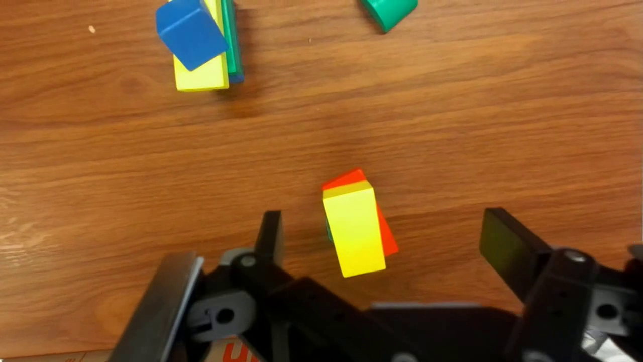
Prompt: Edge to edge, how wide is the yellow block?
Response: Roughly 0.03 meters

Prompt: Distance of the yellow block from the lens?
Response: Roughly 0.24 meters

